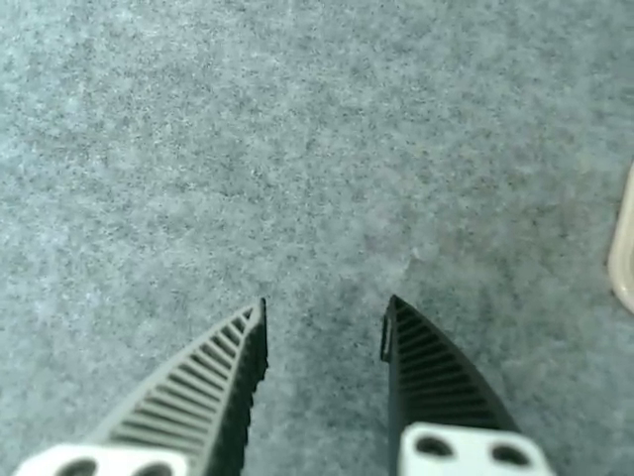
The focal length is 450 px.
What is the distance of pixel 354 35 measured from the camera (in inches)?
7.45

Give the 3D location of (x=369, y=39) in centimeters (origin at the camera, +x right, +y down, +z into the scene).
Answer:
(2.2, -8.4, 18.9)

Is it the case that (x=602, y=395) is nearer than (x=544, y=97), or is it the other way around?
(x=602, y=395)

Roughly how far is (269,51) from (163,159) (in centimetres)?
6.3

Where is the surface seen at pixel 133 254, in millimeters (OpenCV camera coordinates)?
(-68, 5, 167)

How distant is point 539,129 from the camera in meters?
0.18

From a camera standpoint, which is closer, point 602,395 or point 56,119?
point 602,395

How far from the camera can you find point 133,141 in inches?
7.04

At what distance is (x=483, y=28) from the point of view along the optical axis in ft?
0.62

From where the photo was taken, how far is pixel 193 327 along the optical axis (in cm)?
15.9

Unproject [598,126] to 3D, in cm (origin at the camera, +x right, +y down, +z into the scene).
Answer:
(11.1, -4.5, 17.6)

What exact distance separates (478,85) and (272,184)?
9.3 cm

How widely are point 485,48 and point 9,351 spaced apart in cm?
21.6

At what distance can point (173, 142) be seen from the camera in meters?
0.18

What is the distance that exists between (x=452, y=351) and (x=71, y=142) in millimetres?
163

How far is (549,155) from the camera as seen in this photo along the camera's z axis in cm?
17.3

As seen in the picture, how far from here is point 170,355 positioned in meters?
0.16

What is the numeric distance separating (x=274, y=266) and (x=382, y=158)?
0.195 ft

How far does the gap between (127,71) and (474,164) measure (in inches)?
5.76

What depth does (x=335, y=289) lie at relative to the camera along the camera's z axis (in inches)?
6.36
